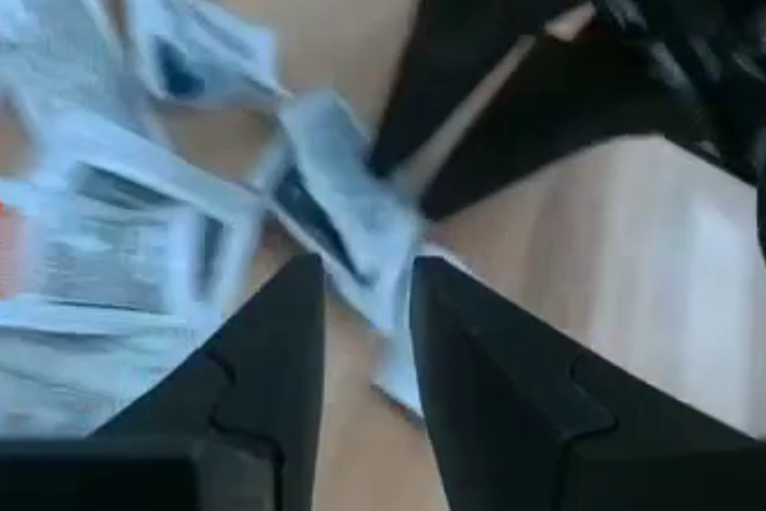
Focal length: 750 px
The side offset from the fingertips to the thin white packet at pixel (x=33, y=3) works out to 7.1 cm to the left.
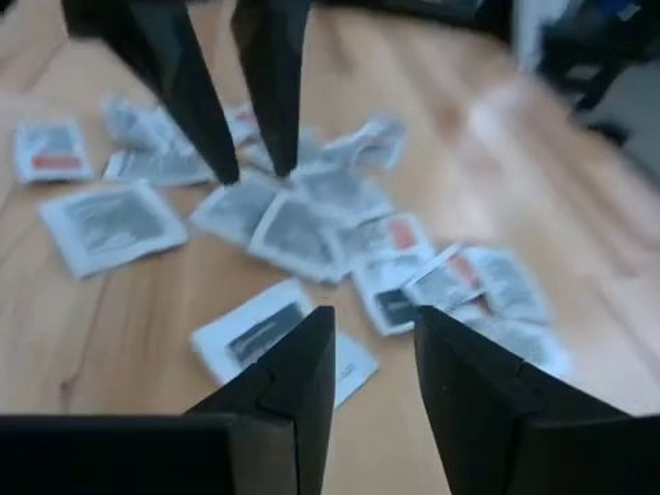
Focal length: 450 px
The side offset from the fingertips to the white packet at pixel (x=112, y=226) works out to 11.8 cm to the left.
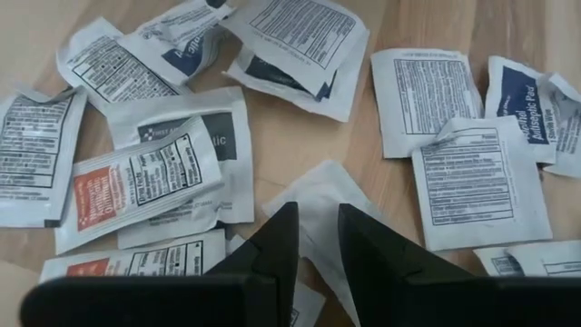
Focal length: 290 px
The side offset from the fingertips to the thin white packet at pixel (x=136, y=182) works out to 6.6 cm to the left.
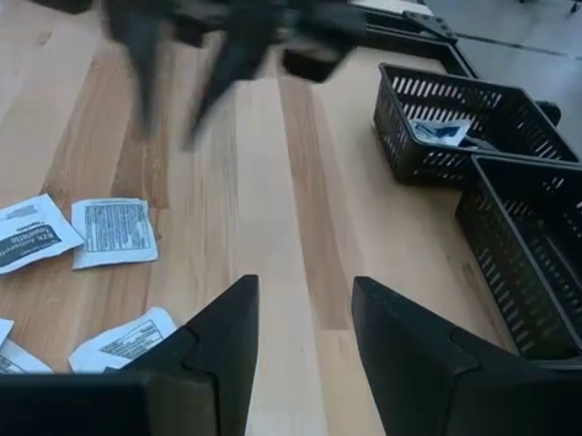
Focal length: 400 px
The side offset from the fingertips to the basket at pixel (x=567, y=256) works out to 23.1 cm to the right.
